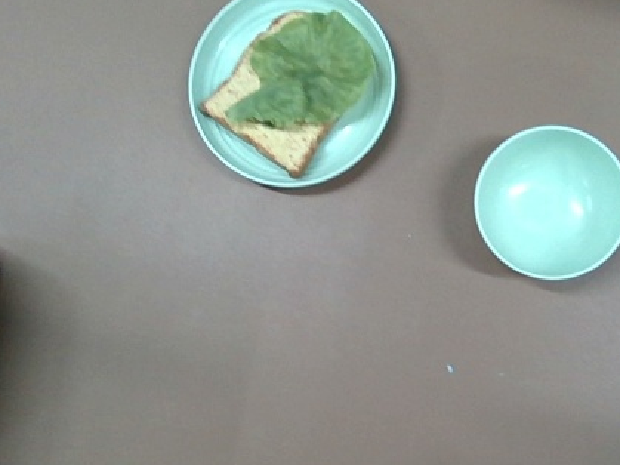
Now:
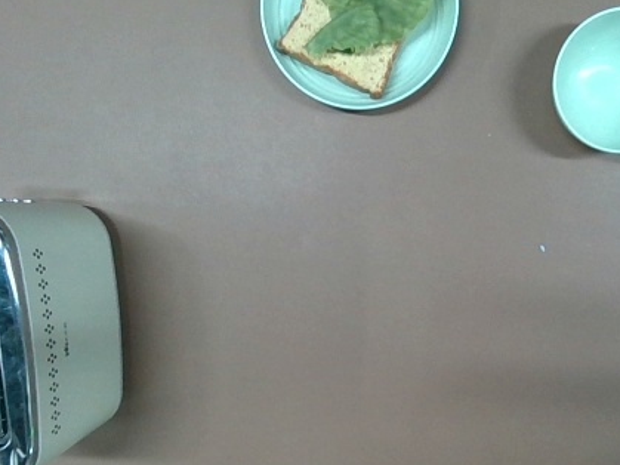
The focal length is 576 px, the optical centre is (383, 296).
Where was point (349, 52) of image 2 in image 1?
[271, 125]
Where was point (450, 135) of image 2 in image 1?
[367, 229]
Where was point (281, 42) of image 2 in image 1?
[205, 104]
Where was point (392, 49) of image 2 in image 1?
[318, 130]
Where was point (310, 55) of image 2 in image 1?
[230, 121]
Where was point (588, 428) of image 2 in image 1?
out of view
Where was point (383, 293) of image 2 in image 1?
[267, 387]
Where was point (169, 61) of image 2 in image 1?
[93, 105]
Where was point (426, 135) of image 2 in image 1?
[342, 224]
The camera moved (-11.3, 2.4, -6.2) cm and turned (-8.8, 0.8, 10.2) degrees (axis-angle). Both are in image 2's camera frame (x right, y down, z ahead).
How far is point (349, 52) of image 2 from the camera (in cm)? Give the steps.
In image 1: (271, 125)
Lens distortion: small
Without the rotation = (271, 125) rotated by (8.8, -0.8, -10.2) degrees = (217, 48)
Disparity in x = 217 - 349 = -132 px
Pixels from centre = 217 - 383 = -166 px
Depth = (focal length * move right - pixels from centre * move ahead) / disparity = (576 * (-11.3) - (-166) * (-6.2)) / (-132) = (-6508.8 - 1029.2) / (-132) = -7538 / (-132) = 57.1 cm
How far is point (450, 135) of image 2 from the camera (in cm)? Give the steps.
In image 1: (367, 229)
Lens distortion: small
Without the rotation = (367, 229) rotated by (8.8, -0.8, -10.2) degrees = (338, 142)
Disparity in x = 338 - 450 = -112 px
Pixels from centre = 338 - 383 = -45 px
Depth = (focal length * move right - pixels from centre * move ahead) / disparity = (576 * (-11.3) - (-45) * (-6.2)) / (-112) = (-6508.8 - 279) / (-112) = -6787.8 / (-112) = 60.6 cm
